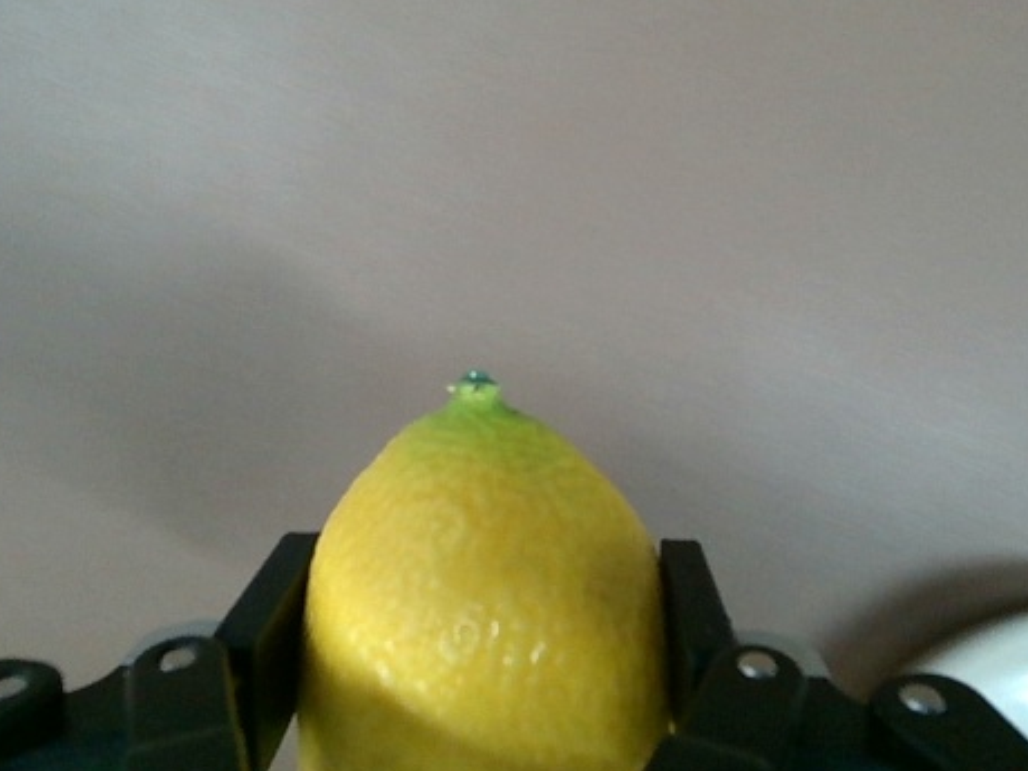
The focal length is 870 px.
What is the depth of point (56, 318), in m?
0.247
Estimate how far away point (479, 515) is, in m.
0.136
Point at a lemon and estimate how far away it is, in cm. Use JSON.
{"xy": [483, 613], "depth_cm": 12.6}
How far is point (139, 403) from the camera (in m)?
0.251
